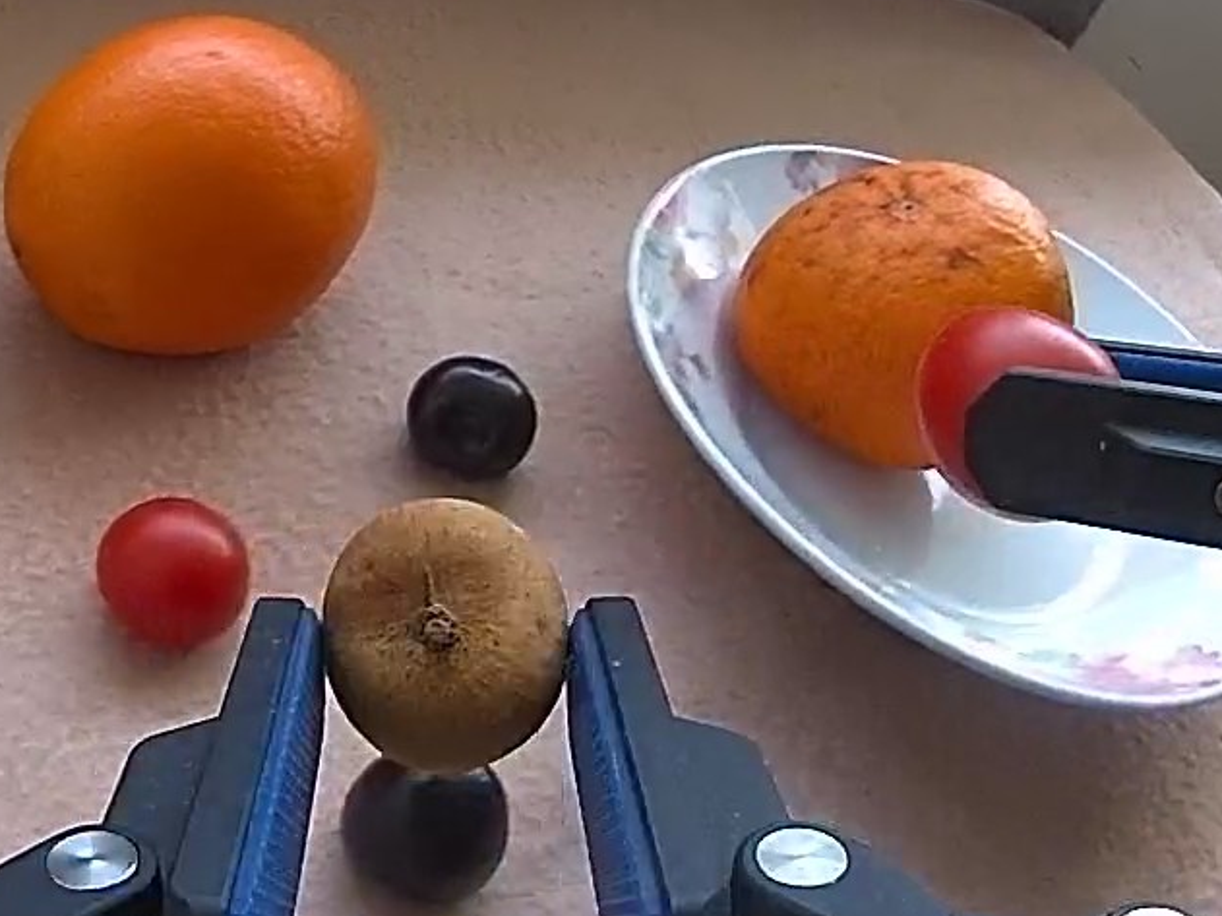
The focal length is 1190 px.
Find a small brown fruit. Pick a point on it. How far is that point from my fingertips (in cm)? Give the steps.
Where the fingertips would meet: pixel (443, 637), depth: about 13.1 cm
Small brown fruit: pixel (442, 609), depth: about 11.3 cm
Forward = object depth - fingertip depth = 11.3 - 13.1 = -1.8 cm
Right of the fingertips: about 0.0 cm
Down from the fingertips: about -0.7 cm
Distance = sqrt(forward^2 + right^2 + down^2) = sqrt((-1.8)^2 + 0.0^2 + (-0.7)^2) = 1.9 cm
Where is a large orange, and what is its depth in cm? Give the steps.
Location: (194, 171)
Edge pixels: (4, 184), (374, 184)
Size in the image = 374 - 4 = 370 px
Actual size: about 6.9 cm
Distance = focal length * actual size / size in the image = 1190 * 6.9 / 370 = 22.2 cm
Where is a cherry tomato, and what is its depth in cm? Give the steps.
Location: (173, 564)
Edge pixels: (131, 506), (216, 633)
Size in the image = sqrt((216 - 131)^2 + (633 - 506)^2) = 153 px
Actual size: about 2.4 cm
Distance = focal length * actual size / size in the image = 1190 * 2.4 / 153 = 18.7 cm
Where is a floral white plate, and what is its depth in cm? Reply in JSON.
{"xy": [1087, 616], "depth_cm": 22.6}
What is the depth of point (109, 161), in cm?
19.9
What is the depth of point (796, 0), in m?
0.437
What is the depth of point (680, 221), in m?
0.268
